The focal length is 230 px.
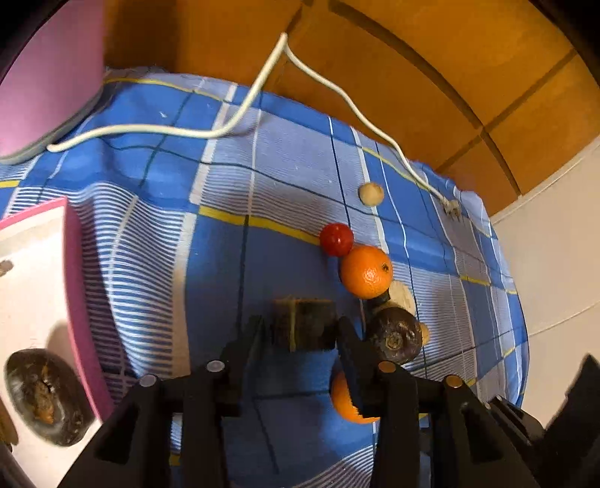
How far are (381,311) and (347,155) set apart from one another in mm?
183

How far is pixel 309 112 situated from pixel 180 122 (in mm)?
166

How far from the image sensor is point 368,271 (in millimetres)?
148

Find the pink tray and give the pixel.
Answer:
(77, 285)

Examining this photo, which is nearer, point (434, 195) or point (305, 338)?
point (305, 338)

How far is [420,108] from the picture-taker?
0.888 feet

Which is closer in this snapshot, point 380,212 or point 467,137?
point 380,212

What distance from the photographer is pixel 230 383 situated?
6.7 cm

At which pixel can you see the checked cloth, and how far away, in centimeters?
(156, 233), 11.1 centimeters

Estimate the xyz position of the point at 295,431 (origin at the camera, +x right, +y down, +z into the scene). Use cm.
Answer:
(-0.2, 9.7, 10.6)

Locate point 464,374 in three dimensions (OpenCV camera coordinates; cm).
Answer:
(20.5, 13.9, 20.3)

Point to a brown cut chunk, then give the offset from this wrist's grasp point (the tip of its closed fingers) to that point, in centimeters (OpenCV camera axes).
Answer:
(305,326), offset (0.3, -0.4, -2.5)

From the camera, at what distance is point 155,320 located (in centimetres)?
9.1

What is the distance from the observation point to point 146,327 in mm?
86

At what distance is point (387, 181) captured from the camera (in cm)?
26.3

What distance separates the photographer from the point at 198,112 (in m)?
0.165

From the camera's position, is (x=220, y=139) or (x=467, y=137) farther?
(x=467, y=137)

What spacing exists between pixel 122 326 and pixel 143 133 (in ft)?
0.478

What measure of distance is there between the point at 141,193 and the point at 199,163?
0.050 m

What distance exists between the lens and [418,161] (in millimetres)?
375

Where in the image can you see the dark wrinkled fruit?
[44, 398]
